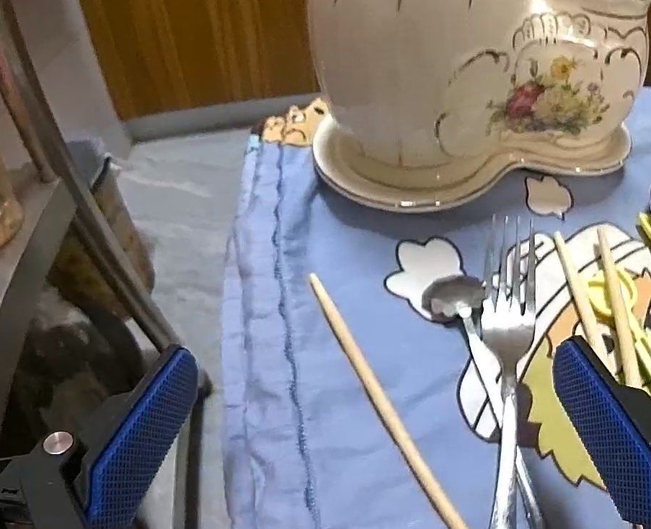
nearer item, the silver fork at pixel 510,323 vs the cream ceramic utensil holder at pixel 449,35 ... The cream ceramic utensil holder
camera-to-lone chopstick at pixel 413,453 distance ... 140 millimeters
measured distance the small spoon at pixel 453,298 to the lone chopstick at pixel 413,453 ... 69 millimeters
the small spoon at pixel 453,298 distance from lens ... 181 millimeters
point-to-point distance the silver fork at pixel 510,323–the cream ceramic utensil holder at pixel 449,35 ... 116 millimeters
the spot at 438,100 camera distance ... 152 millimeters
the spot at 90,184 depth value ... 626 millimeters
